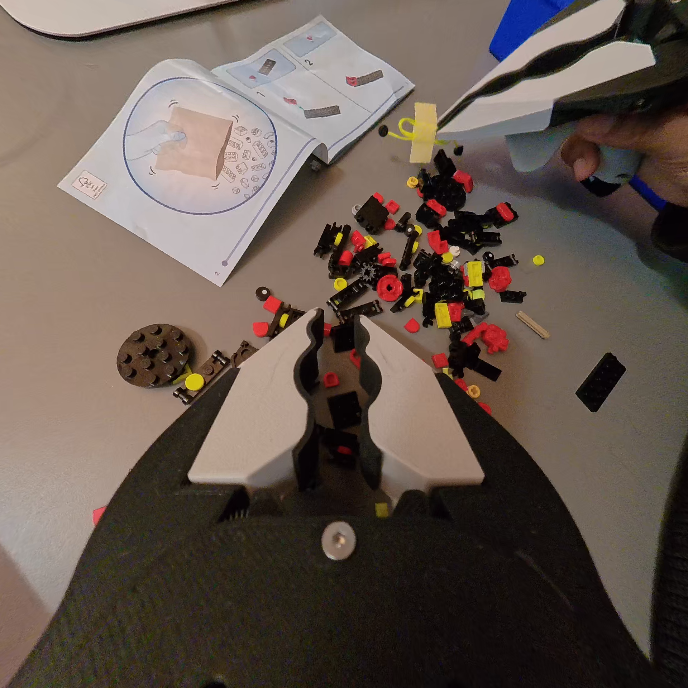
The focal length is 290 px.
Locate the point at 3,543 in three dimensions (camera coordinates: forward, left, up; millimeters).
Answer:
(109, 128, -75)

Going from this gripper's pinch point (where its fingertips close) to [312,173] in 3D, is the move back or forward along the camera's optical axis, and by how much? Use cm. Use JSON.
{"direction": "forward", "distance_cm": 4.6}

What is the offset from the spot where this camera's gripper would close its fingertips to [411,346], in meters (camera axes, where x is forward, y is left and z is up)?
(0.023, -0.041, -0.016)

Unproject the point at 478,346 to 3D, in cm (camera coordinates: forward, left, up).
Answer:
(18.2, -8.5, -0.2)

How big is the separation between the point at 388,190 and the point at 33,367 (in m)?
0.225

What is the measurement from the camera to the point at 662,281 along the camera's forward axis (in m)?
0.250

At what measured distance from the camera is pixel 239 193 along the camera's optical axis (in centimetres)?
16.3

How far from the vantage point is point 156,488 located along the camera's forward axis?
0.062 meters

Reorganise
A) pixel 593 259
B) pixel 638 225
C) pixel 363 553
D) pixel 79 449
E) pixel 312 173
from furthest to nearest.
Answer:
1. pixel 638 225
2. pixel 593 259
3. pixel 312 173
4. pixel 79 449
5. pixel 363 553

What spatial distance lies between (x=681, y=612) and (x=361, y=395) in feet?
0.659

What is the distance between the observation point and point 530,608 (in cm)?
4.3

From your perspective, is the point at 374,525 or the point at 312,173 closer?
the point at 374,525

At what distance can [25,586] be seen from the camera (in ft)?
0.350

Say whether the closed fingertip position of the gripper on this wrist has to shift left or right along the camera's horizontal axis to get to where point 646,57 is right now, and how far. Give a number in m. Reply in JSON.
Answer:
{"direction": "right", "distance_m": 0.147}

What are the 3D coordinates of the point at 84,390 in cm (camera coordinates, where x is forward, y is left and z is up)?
(13.0, 11.7, -2.1)

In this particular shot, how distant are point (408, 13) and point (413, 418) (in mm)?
412

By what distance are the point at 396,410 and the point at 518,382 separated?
142 millimetres

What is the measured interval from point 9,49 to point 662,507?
0.488 metres

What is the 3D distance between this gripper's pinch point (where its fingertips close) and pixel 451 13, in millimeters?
391

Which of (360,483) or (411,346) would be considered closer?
(360,483)

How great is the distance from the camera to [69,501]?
117 millimetres

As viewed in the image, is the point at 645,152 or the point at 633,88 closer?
the point at 633,88

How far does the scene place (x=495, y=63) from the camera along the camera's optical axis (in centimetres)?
29.7

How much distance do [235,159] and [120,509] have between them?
0.175m

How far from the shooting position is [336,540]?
0.052m

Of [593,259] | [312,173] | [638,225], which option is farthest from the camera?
[638,225]

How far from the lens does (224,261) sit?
6.32 inches
